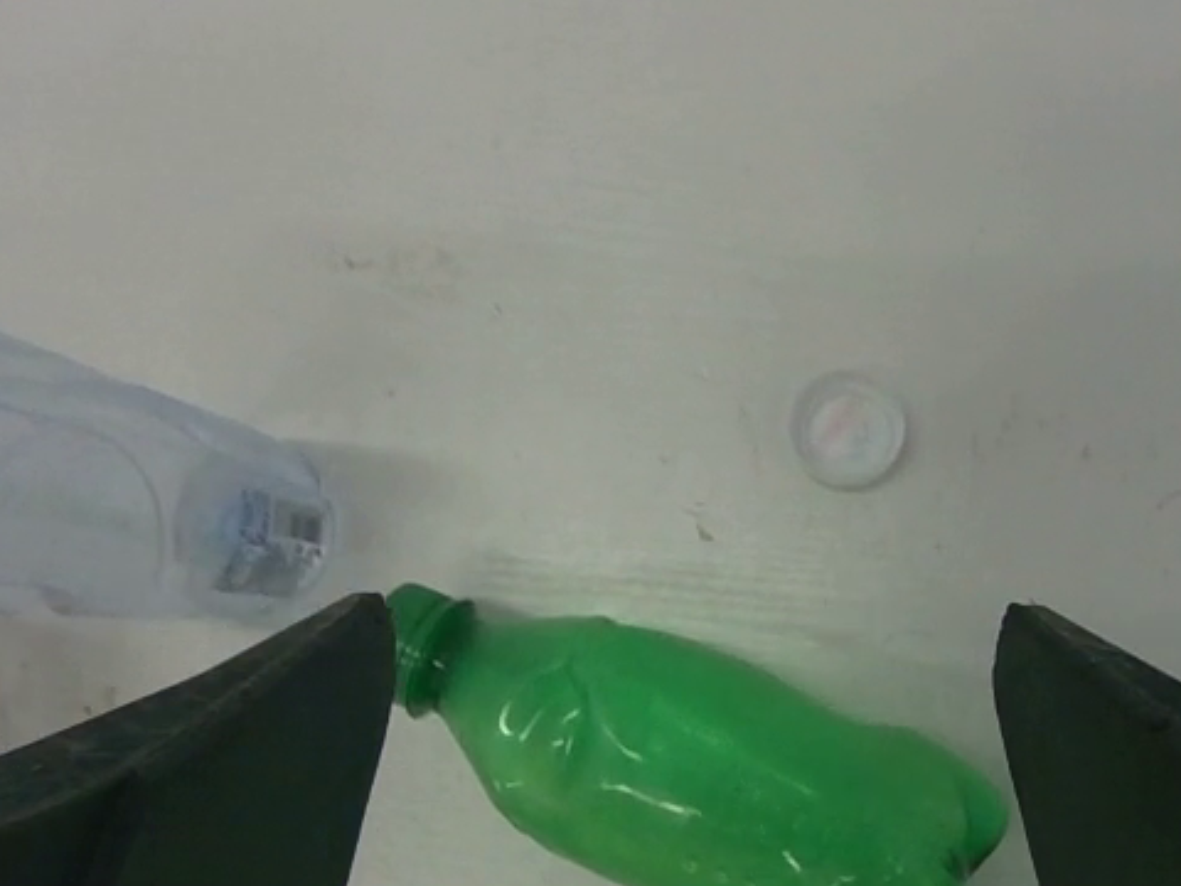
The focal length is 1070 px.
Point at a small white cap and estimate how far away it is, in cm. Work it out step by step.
Location: (847, 417)
Edge pixels: (847, 372), (847, 488)
Size in pixels = 488 − 372 = 116 px
True size ≈ 3.3 cm
Distance = focal length × true size / size in pixels = 1070 × 3.3 / 116 = 30.4 cm
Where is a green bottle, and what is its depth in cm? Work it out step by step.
Location: (788, 820)
Edge pixels: (622, 885), (735, 658)
Size in pixels = √((735 − 622)² + (885 − 658)²) = 254 px
True size ≈ 5.8 cm
Distance = focal length × true size / size in pixels = 1070 × 5.8 / 254 = 24.4 cm
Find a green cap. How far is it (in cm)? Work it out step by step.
Location: (426, 614)
Edge pixels: (397, 699), (434, 592)
Size in pixels = √((434 − 397)² + (699 − 592)²) = 113 px
True size ≈ 2.8 cm
Distance = focal length × true size / size in pixels = 1070 × 2.8 / 113 = 26.5 cm
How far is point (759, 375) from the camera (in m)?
0.307
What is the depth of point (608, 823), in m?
0.245
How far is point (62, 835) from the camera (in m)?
0.073
